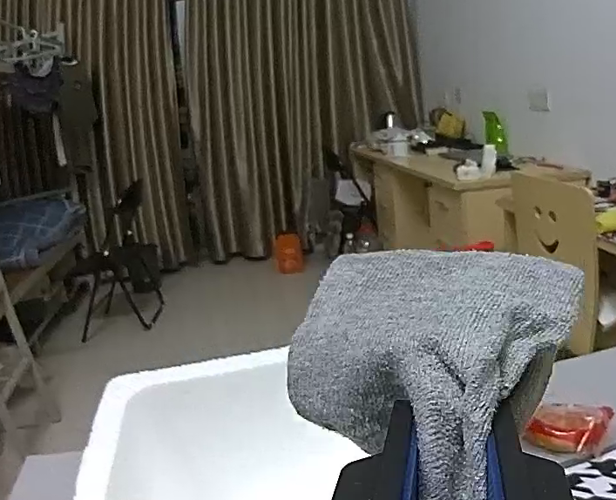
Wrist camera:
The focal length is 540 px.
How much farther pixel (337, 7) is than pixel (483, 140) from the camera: 0.7 m.
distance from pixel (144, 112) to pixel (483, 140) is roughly 2.2 m
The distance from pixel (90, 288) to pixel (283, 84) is 1.9 m.
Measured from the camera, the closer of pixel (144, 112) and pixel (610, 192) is pixel (610, 192).
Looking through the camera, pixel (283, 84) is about 3.6 m away.
